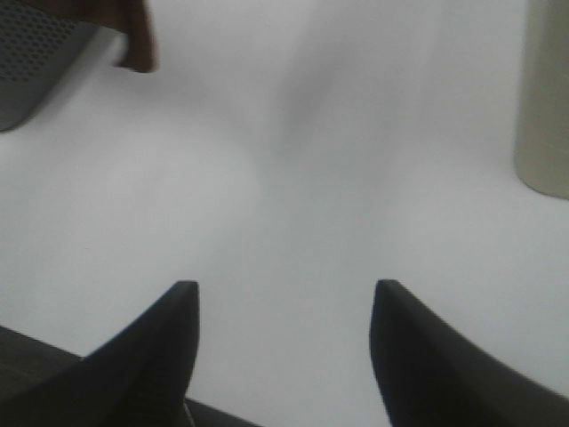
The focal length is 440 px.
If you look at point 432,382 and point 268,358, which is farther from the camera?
point 268,358

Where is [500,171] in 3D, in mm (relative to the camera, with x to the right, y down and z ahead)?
(184, -23, 381)

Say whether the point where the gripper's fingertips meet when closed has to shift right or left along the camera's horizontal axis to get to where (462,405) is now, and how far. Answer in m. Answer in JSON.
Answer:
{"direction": "right", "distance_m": 0.027}

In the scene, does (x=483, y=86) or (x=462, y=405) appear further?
(x=483, y=86)

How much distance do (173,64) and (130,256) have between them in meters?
0.26

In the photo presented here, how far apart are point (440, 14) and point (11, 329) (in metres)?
0.53

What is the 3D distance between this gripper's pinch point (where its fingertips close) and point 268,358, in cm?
22.6

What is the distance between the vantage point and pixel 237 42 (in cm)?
53.8

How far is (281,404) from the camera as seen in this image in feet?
1.02

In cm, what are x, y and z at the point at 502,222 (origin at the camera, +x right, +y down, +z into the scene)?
(17.3, 1.9, 35.5)

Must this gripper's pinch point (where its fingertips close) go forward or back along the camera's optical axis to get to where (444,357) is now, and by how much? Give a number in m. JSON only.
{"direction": "back", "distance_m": 0.040}

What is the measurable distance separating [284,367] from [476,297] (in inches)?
5.86

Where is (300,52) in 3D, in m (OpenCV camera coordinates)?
(0.019, -0.167, 0.510)

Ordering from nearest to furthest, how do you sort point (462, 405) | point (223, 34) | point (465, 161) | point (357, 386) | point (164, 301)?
point (462, 405) < point (164, 301) < point (357, 386) < point (465, 161) < point (223, 34)

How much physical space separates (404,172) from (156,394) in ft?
1.13

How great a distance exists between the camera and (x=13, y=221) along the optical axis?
1.407 feet

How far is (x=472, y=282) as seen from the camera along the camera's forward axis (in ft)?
1.09

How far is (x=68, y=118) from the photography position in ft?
1.62

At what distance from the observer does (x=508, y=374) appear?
0.248ft

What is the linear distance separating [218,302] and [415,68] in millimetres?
308

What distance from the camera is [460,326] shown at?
318mm

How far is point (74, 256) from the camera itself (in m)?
0.39

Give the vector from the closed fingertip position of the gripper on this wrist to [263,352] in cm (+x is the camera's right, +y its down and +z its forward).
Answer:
(-1.6, 8.3, 21.1)

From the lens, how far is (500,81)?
43.7 centimetres

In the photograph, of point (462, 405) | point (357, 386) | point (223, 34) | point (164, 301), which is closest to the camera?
point (462, 405)

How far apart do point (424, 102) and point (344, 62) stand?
0.10 metres

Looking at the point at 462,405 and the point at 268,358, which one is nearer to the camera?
the point at 462,405
